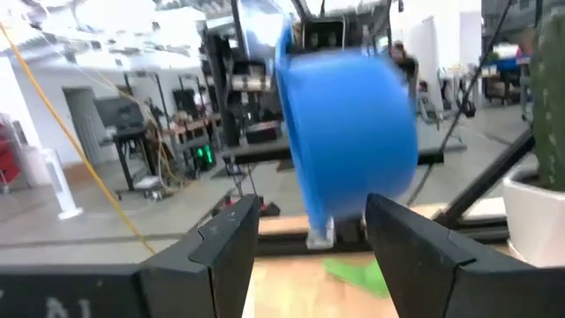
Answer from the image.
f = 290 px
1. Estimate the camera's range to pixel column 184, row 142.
Around 4785 mm.
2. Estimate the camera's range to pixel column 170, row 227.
Around 2894 mm.
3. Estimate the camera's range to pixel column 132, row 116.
Around 3950 mm.
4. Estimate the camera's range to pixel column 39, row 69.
Around 4609 mm.
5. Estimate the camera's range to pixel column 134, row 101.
Around 4002 mm.
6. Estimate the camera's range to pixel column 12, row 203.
Around 4753 mm.
